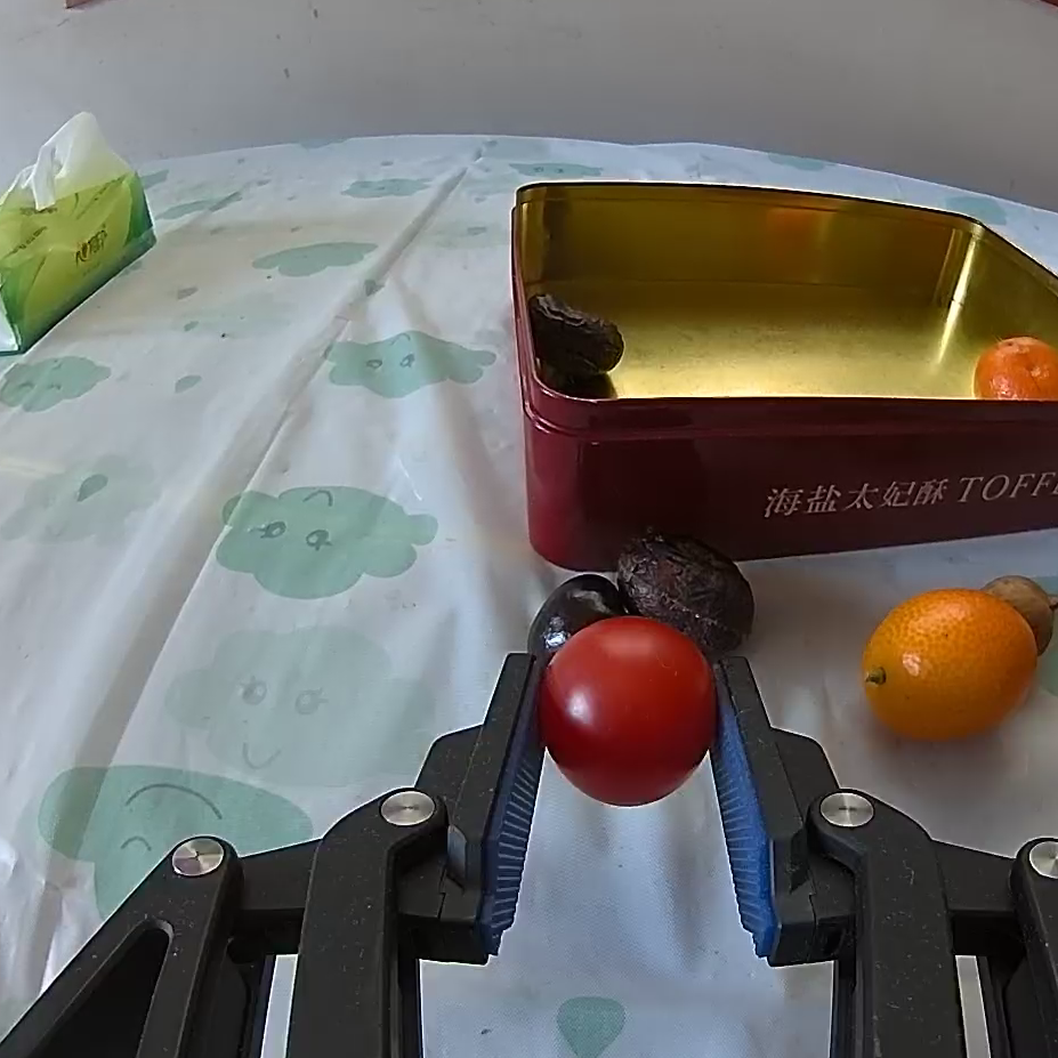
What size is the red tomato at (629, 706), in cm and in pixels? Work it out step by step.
True span ≈ 2.9 cm
Endpoints: (565, 775), (690, 642)
Apparent span = √((690 − 565)² + (775 − 642)²) = 183 px
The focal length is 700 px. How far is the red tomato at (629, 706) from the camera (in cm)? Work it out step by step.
Distance from the camera = focal length × true span / apparent span = 700 × 2.9 / 183 = 11.1 cm
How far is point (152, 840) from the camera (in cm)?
11.1
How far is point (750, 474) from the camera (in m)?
0.169
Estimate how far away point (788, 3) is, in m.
0.541
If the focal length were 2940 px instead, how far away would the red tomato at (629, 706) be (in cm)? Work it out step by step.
Distance from the camera = focal length × true span / apparent span = 2940 × 2.9 / 183 = 46.6 cm
